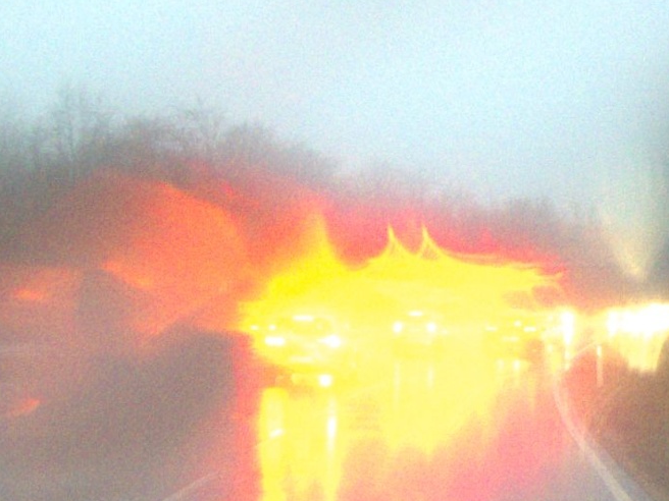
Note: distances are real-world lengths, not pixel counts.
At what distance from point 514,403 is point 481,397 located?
0.93 m

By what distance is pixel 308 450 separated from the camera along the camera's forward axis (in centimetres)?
3514

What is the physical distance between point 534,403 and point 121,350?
14254 millimetres

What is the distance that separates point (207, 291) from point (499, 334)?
3031 centimetres

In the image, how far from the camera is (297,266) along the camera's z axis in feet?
248

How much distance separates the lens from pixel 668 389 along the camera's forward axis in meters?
33.4

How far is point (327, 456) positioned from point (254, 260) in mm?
40616

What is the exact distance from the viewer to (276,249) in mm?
75414

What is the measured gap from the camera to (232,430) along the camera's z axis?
75134 millimetres

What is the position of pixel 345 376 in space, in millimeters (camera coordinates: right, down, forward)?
(238, 2580, 35371)

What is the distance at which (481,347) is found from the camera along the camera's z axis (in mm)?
46946

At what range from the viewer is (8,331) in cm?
3612

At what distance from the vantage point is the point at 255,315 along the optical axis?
75553mm

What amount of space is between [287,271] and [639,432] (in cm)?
5191

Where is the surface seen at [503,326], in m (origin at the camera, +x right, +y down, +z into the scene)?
(4.81, 2.08, 46.86)

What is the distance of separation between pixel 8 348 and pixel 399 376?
25.1 meters

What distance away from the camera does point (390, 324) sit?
5943 cm

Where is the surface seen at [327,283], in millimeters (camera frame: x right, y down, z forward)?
(-269, 1455, 75437)
